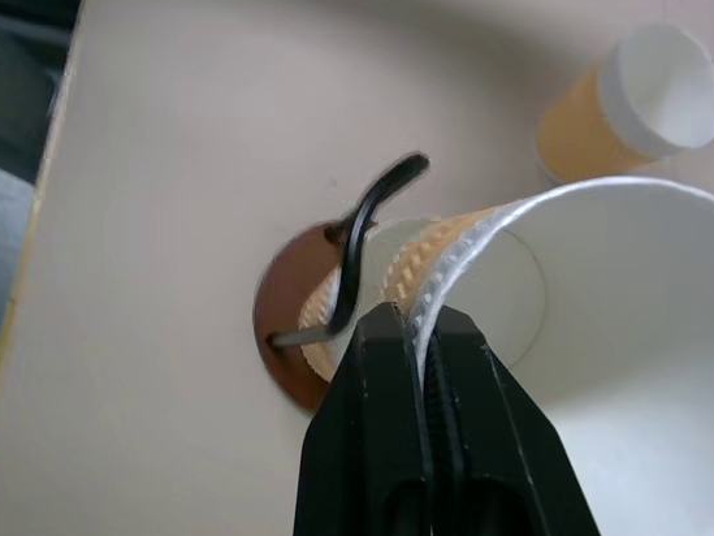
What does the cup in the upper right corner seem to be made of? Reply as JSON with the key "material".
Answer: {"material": "paper"}
Give the depth of the held cup at (618, 379) relative to the camera. Give it in centimetres.
Answer: 12 centimeters
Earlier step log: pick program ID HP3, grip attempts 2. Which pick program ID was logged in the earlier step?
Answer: Program ID HP3
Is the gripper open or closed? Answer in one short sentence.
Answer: The gripper is closed on the rim of a cup.
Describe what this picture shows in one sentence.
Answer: A black gripper pinches the rim of a tan and white cup above a pale surface, with another similar cup nearby and a round brown object with a curved black rod beside it.
